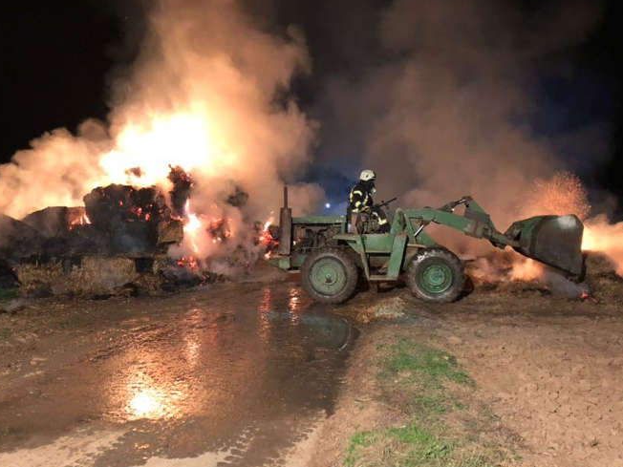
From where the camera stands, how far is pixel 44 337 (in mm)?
7059

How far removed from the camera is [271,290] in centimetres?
1136

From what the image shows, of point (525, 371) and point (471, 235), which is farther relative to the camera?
point (471, 235)

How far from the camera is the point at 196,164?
21586 millimetres

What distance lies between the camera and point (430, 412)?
13.6ft

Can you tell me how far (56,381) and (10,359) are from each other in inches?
47.9

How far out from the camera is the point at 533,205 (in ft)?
53.8

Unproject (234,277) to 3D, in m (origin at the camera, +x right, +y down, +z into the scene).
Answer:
(-2.33, 1.34, 13.70)

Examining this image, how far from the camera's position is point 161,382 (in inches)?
212

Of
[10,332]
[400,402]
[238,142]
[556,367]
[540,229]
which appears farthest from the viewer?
[238,142]

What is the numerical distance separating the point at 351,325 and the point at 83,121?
22.0 m

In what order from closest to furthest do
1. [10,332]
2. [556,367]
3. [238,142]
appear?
[556,367] < [10,332] < [238,142]

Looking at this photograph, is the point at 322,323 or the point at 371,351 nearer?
the point at 371,351

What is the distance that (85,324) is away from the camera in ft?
26.2

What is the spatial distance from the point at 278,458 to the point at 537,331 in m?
4.94

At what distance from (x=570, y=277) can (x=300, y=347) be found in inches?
248

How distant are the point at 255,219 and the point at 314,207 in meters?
9.21

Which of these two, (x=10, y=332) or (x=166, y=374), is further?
(x=10, y=332)

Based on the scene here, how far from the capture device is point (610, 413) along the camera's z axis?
4093 millimetres

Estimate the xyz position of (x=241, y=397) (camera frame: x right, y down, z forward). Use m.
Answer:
(-0.77, 1.82, 4.94)

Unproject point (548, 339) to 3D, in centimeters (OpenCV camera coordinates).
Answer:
(340, 152, 647)

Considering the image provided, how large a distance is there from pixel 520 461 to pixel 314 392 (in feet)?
7.58

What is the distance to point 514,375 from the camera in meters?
5.07
